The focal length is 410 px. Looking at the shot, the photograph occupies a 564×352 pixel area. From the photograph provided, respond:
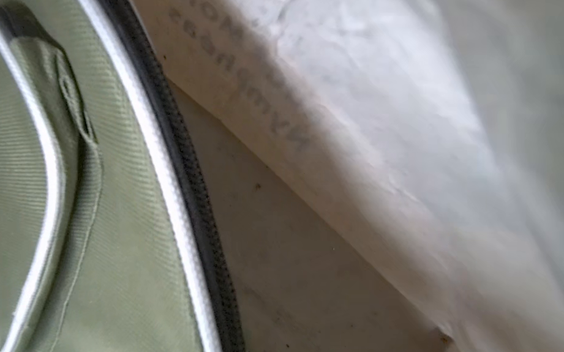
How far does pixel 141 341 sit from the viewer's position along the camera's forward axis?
10.0 cm

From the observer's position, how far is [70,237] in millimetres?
117

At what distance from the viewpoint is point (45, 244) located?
0.389ft

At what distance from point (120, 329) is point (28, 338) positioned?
66 mm

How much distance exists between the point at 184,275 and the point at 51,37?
6.6cm

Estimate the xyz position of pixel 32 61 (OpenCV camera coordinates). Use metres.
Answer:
(-0.066, -0.028, 0.100)

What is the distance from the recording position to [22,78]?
10.1cm

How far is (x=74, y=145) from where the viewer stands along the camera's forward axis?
10.4 centimetres

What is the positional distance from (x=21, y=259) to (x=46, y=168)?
4.5 centimetres

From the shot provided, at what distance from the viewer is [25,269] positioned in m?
0.131

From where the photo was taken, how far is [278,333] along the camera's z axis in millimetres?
228

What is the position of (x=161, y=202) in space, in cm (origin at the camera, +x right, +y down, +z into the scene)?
(-2.6, 0.5, 8.3)

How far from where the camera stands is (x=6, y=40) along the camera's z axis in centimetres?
10.1

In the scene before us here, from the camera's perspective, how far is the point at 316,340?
9.03 inches

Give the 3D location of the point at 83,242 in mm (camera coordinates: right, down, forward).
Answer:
(-58, 18, 111)
